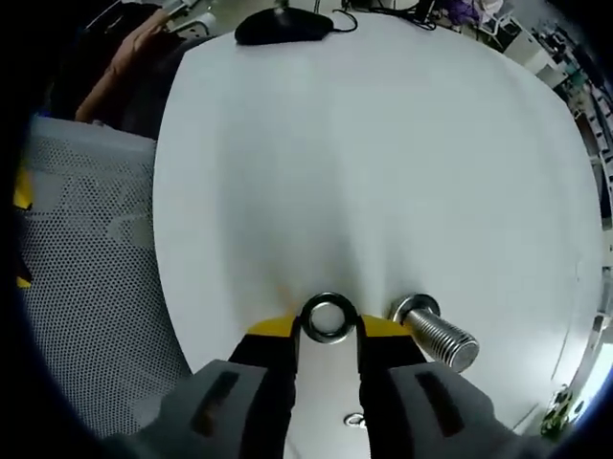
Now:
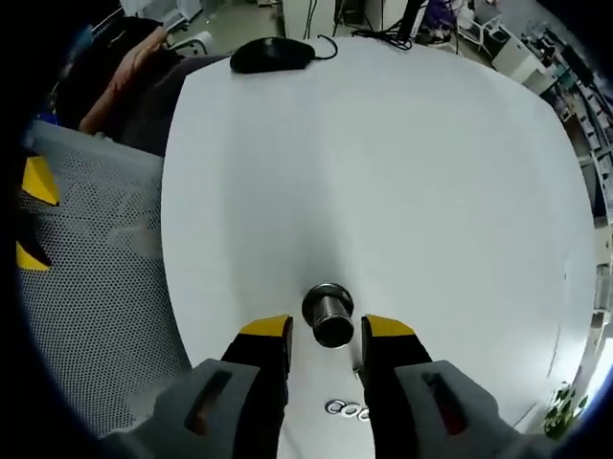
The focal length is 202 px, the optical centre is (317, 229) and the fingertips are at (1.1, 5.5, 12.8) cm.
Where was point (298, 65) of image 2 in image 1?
[313, 36]
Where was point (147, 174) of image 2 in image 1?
[142, 160]
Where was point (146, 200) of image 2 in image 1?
[142, 188]
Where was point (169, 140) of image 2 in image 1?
[163, 123]
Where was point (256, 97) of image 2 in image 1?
[265, 69]
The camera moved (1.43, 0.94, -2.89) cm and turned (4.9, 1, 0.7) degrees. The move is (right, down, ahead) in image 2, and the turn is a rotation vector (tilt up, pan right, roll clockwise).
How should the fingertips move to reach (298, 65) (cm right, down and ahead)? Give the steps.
Same point in image 1: (313, 36)
Lens distortion: too large to triangulate
Depth ≈ 18.9 cm
Right of the camera ≈ -2.4 cm
Down from the camera ≈ -20.4 cm
Offset = (right, down, depth) − fingertips = (-2.4, -20.4, 18.9) − (1.1, 5.5, 12.8) = (-3.5, -25.9, 6.1) cm
If I closed now, would that point be between the fingertips? no
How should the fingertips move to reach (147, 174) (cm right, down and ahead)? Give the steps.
Same point in image 1: (142, 160)
Lens distortion: too large to triangulate
Depth ≈ 15.9 cm
Right of the camera ≈ -18.9 cm
Down from the camera ≈ -6.1 cm
Offset = (right, down, depth) − fingertips = (-18.9, -6.1, 15.9) − (1.1, 5.5, 12.8) = (-20.0, -11.6, 3.1) cm
If I closed now, would that point be between the fingertips? no
